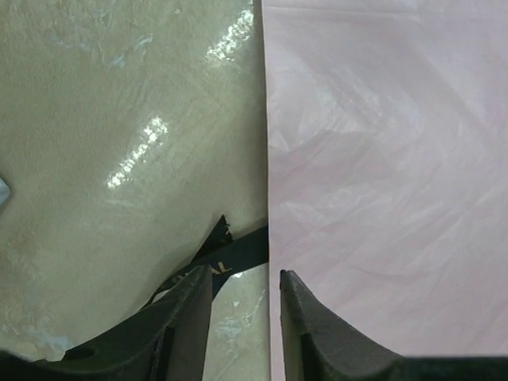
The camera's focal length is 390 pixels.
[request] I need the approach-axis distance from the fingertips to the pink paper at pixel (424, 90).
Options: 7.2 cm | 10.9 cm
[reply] 10.9 cm
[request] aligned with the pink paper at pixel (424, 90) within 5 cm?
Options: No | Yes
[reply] No
